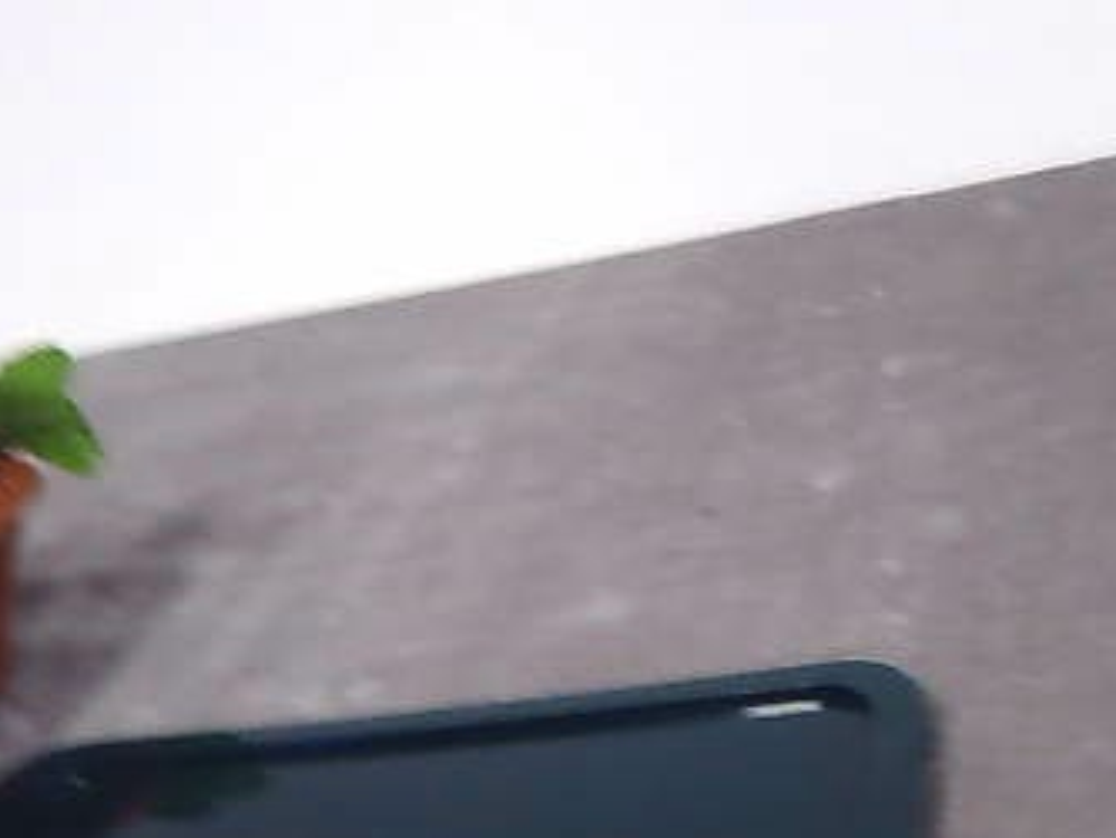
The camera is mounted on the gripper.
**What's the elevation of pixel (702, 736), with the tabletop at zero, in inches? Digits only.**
0.0

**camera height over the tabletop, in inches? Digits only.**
8.4

